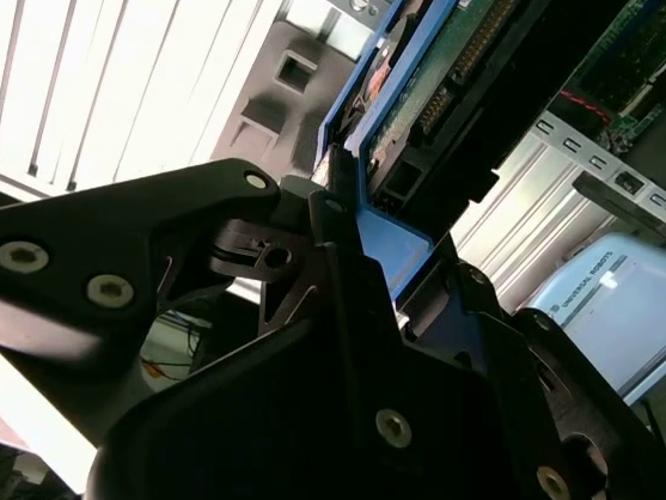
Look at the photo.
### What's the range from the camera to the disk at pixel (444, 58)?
approx. 12.8 cm

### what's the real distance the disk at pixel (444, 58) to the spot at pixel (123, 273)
approx. 10.0 cm

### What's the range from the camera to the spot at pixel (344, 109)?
approx. 22.6 cm

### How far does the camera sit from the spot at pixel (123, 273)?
approx. 7.6 cm

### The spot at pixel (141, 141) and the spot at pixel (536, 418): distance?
approx. 47.0 cm

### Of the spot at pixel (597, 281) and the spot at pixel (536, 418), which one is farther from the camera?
the spot at pixel (597, 281)

